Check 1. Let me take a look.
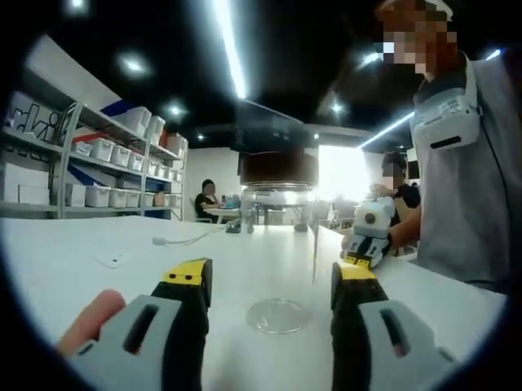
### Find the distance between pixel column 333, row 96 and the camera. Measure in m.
2.80 m.

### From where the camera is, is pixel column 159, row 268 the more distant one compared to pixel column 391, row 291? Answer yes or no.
Yes.

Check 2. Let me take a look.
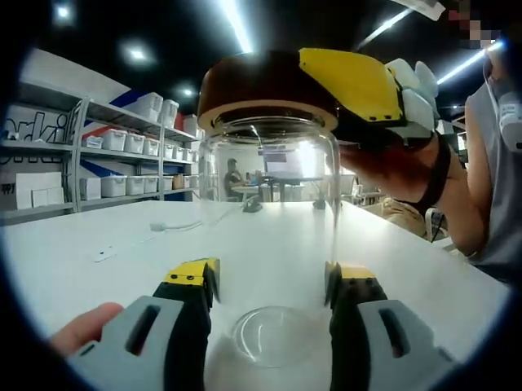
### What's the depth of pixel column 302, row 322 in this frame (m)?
0.11 m.

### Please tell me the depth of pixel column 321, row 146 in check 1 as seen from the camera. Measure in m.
4.67 m.

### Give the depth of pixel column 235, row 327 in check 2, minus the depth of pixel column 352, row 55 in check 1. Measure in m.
-1.54 m.

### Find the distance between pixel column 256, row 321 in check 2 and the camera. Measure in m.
0.12 m.

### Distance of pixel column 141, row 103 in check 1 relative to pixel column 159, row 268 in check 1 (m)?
3.71 m.

